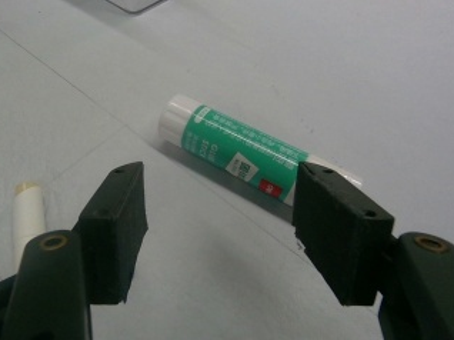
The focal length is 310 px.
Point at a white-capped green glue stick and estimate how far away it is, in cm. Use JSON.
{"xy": [260, 159], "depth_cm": 14.0}
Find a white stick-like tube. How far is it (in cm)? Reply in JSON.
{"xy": [27, 216], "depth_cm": 13.2}
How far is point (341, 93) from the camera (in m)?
0.200
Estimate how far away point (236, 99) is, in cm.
19.3
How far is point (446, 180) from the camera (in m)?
0.166
